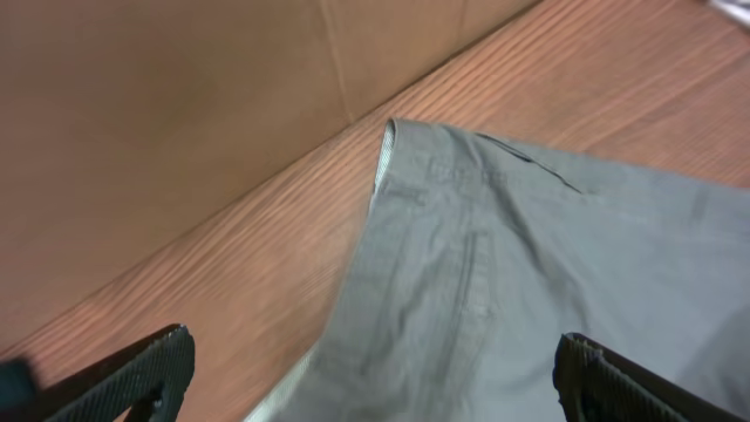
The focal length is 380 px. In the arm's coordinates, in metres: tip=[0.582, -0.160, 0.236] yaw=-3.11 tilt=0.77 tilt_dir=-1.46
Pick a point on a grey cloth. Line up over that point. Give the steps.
Grey cloth: pixel (532, 244)
Spot straight below the gripper: (397, 339)
Offset right in the picture: about 0.120 m
Offset up in the picture: about 0.080 m
Picture right, in the arm's axes = (cos(yaw), sin(yaw)) = (cos(-3.11), sin(-3.11)) = (-1.000, -0.032)
Picture up, in the arm's axes = (-sin(yaw), cos(yaw)) = (0.032, -1.000)
Move = offset right * picture right + offset up * picture up = 0.120 * (-1.000, -0.032) + 0.080 * (0.032, -1.000) = (-0.117, -0.084) m
New position = tip + move = (0.582, -0.160) + (-0.117, -0.084) = (0.465, -0.244) m
Length of the move = sqrt((-0.117)^2 + (-0.084)^2) = 0.144 m
Lined up before the move (within 0.02 m)? 0.144 >= 0.02, so no
